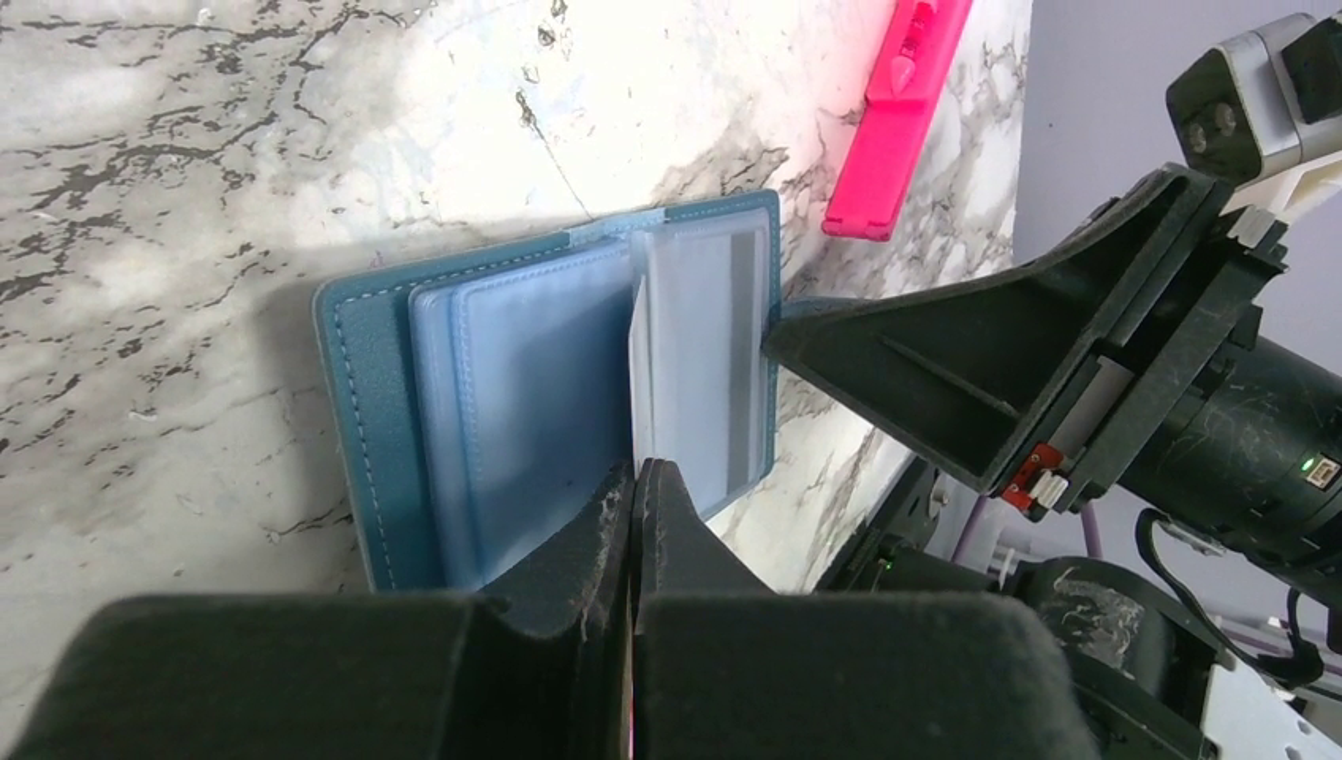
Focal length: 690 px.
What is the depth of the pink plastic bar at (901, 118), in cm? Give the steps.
Physical span ≈ 2.5 cm
Opposite edges: (868, 107), (928, 127)
Span in pixels = √((928 − 868)² + (127 − 107)²) = 63 px
Depth = focal length × physical span ÷ span in pixels = 690 × 2.5 ÷ 63 = 27.4 cm
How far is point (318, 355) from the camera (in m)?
0.122
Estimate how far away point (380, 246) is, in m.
0.127
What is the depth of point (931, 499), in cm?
43.0
